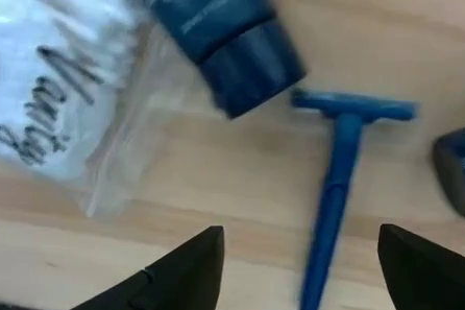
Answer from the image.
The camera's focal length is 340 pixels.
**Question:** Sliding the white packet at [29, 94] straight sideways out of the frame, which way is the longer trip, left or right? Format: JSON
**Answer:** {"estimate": "right"}

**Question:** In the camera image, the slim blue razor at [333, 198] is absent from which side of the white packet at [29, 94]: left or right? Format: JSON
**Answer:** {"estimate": "left"}

